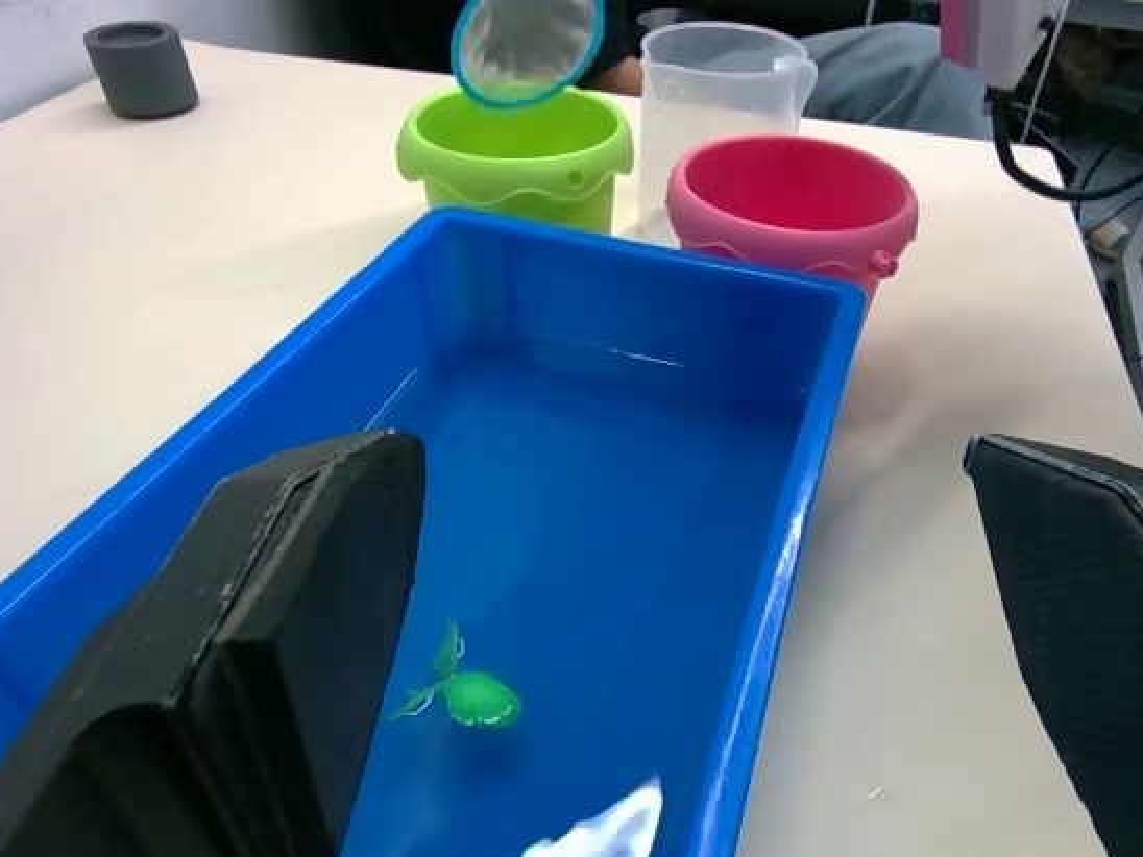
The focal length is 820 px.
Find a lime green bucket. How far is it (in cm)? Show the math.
Pixel: (541, 161)
Opposite edges: (401, 131), (630, 168)
Size in pixels = √((630 − 401)² + (168 − 131)²) = 232 px
Actual size ≈ 11.1 cm
Distance = focal length × actual size ÷ size in pixels = 820 × 11.1 ÷ 232 = 39.2 cm
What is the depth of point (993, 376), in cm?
41.4
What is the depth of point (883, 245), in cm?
33.9
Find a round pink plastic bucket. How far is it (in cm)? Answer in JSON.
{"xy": [814, 207], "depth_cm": 41.5}
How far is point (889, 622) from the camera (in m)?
0.30
